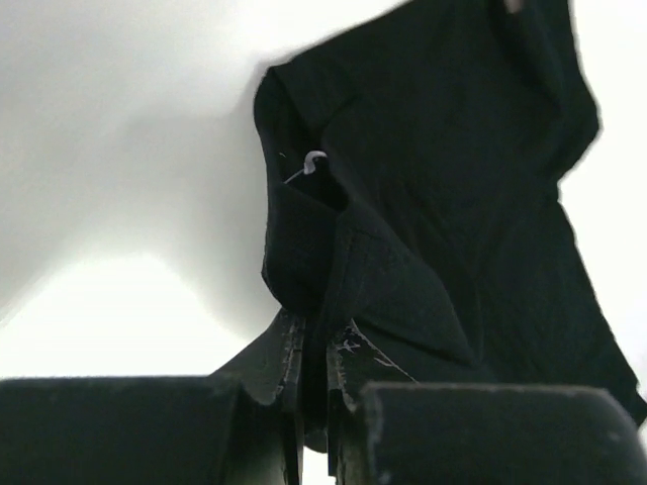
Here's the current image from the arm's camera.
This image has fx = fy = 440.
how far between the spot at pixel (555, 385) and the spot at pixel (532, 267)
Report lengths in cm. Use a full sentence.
The vector from the spot at pixel (555, 385) to the spot at pixel (532, 267) has a length of 13.7 centimetres.
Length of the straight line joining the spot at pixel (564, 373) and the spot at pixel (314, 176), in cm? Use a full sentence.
The direct distance between the spot at pixel (564, 373) and the spot at pixel (314, 176) works out to 37.7 centimetres.
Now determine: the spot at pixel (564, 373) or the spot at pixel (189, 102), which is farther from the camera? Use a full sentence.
Of the spot at pixel (564, 373) and the spot at pixel (189, 102), the one sitting further away is the spot at pixel (564, 373).
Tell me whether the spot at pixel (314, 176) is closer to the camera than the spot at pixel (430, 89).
yes
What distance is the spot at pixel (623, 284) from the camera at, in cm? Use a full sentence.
From the lens, the spot at pixel (623, 284) is about 53.0 centimetres away.
